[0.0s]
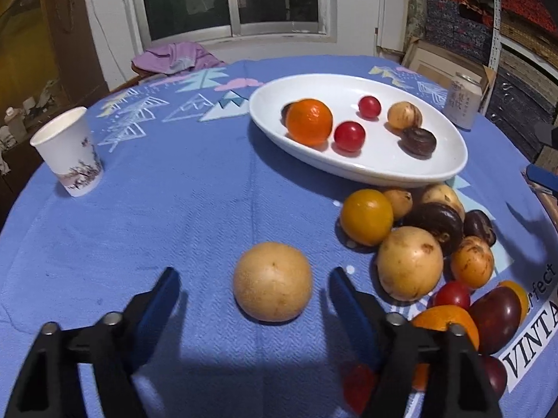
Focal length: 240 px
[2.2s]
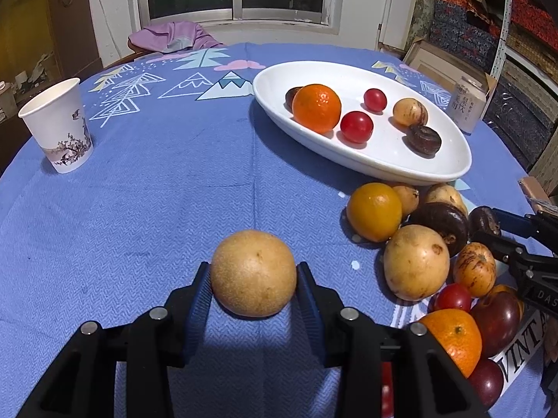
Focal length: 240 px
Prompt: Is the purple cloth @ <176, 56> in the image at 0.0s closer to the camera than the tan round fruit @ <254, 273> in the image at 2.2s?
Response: Nope.

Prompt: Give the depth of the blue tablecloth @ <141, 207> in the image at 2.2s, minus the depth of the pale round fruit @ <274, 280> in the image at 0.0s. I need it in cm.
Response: 6 centimetres.

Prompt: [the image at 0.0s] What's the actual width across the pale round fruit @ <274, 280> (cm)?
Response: 4 centimetres.

